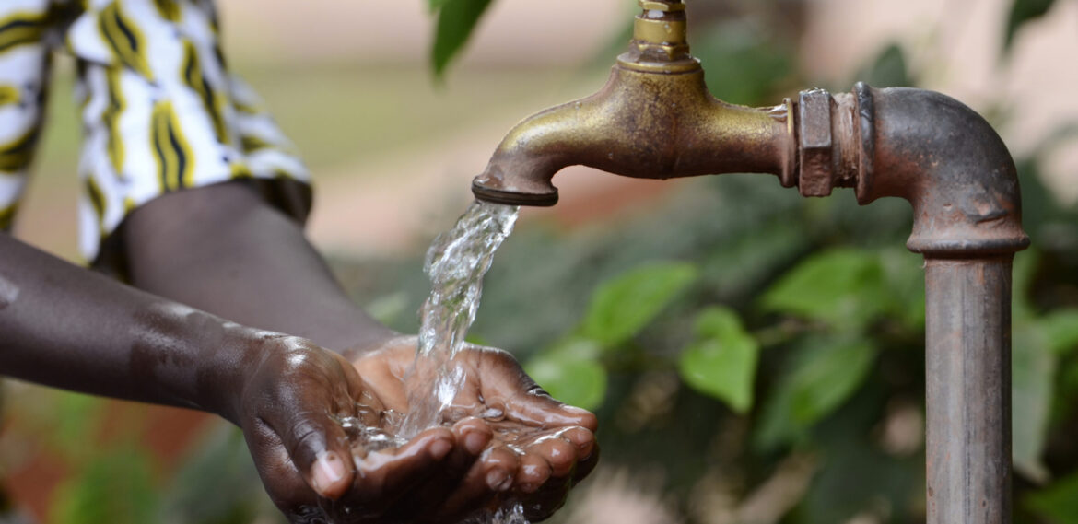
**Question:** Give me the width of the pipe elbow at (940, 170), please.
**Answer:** 43 millimeters

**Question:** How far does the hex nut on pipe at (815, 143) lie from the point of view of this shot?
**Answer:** 531 millimeters

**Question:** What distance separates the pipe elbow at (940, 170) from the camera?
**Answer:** 529 millimeters

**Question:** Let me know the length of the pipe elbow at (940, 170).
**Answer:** 66 millimeters

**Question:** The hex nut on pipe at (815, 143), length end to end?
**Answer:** 31 millimeters

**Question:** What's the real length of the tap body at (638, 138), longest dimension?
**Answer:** 88 millimeters

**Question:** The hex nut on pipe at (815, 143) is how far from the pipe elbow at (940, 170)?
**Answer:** 37 millimeters

